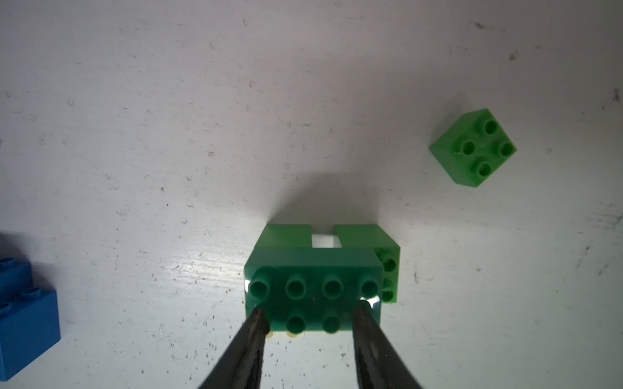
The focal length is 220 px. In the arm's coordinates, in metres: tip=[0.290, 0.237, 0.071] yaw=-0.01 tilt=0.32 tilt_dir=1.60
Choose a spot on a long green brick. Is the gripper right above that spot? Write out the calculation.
Long green brick: at (313, 269)
Where the gripper would land: (311, 313)
Error right in the image ≈ 0.001 m
Error up in the image ≈ 0.019 m
Image right, in the arm's axes = (cos(yaw), sin(yaw)) = (cos(-0.01), sin(-0.01)) = (1.000, -0.010)
Image up, in the arm's axes = (-sin(yaw), cos(yaw)) = (0.010, 1.000)
Move = error right × image right + error up × image up = 0.001 × (1.000, -0.010) + 0.019 × (0.010, 1.000) = (0.001, 0.019) m
New position = tip + move = (0.290, 0.237) + (0.001, 0.019) = (0.291, 0.256) m
Length of the move = √(0.001² + 0.019²) = 0.019 m
Lined up (within 0.02 m)? 0.019 < 0.02, so yes
